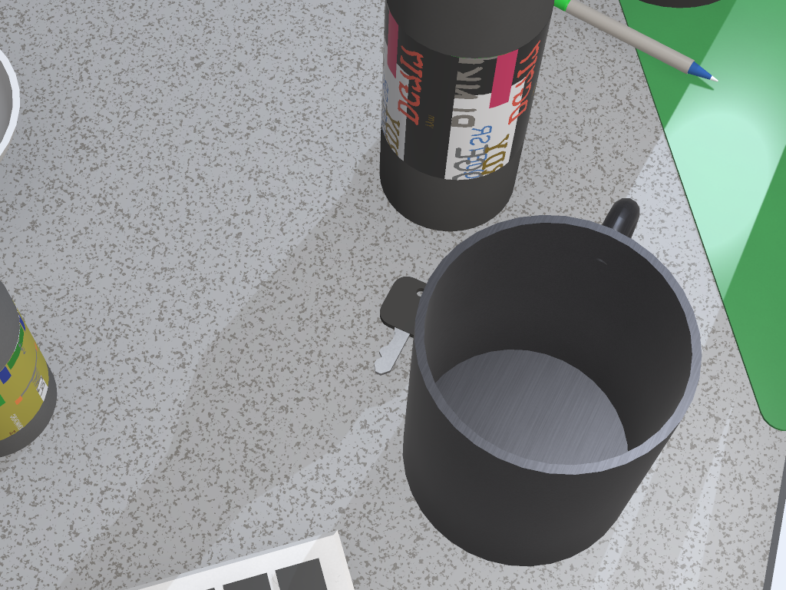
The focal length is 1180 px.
Q: Depth of the mug near <544, 383> from the viewer?
A) 4.8 inches
B) 7.5 inches
C) 11.8 inches
D) 18.5 inches
A: D
Q: What's the depth of the pen near <632, 38> in this frame?
A) 15.0 inches
B) 21.7 inches
A: B
Q: At what distance from the camera does the spot at <537, 91> appear?
A) 34.4 inches
B) 88.3 inches
C) 55.1 inches
D) 21.4 inches
A: D
Q: Let me know the depth of the spot at <475, 154>.
A) 18.0 inches
B) 74.2 inches
C) 36.6 inches
D) 150.5 inches
A: A
